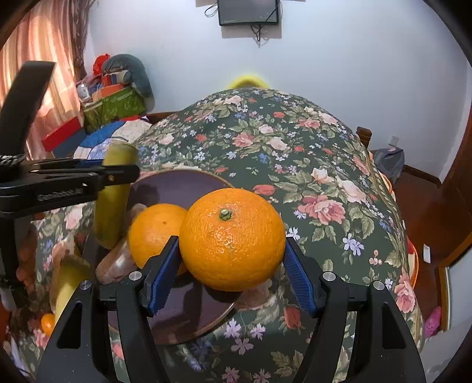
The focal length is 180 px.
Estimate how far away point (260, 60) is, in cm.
99.1
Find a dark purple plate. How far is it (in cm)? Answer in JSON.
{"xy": [194, 307], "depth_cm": 12.4}
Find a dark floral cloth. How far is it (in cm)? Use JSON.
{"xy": [273, 144], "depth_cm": 33.0}
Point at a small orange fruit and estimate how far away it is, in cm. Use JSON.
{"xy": [232, 241], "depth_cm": 8.7}
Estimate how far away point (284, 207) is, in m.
0.199
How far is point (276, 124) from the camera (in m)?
0.393
